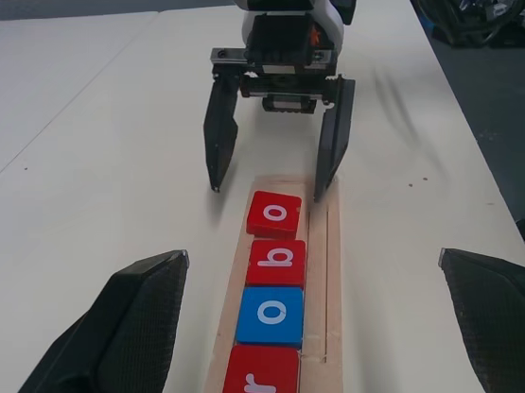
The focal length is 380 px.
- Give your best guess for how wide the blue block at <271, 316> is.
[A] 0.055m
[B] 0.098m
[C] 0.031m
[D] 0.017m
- C
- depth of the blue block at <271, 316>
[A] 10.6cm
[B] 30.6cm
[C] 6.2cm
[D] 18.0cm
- D
